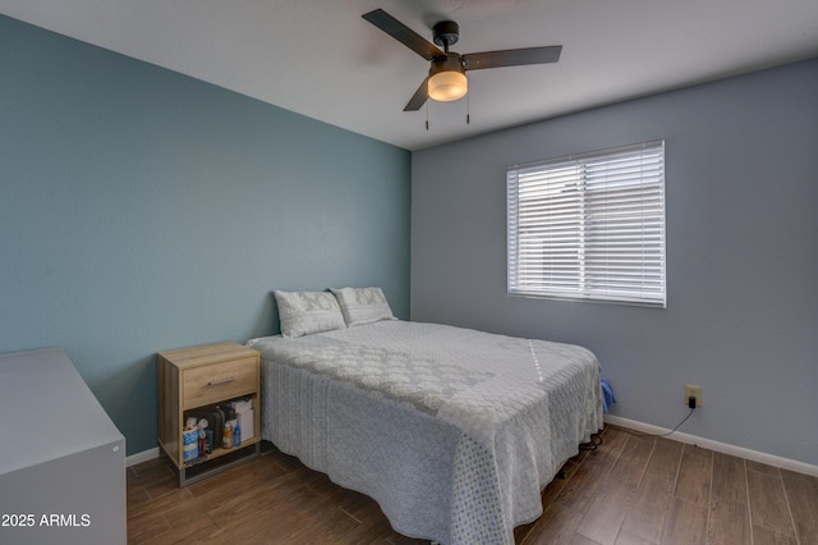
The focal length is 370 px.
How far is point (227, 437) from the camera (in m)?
2.236
